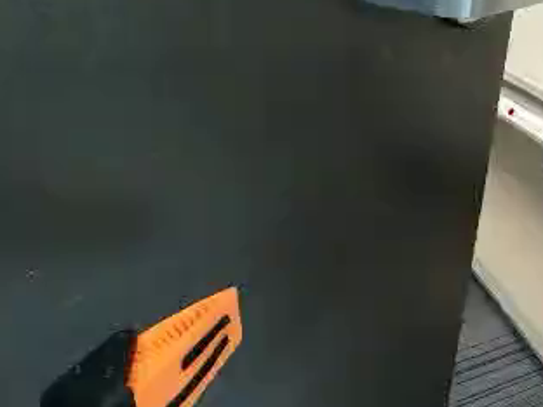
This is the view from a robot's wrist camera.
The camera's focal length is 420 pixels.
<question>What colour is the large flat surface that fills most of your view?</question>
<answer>It is dark grey, nearly black.</answer>
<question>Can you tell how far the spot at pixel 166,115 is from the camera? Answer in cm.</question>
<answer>~20.0 cm</answer>
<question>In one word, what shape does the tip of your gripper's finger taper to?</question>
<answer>Point</answer>
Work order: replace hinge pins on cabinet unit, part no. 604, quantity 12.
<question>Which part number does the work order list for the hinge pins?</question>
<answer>The work order lists part number 604.</answer>
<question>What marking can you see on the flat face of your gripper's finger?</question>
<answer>It has two dark, slanted bars running along it.</answer>
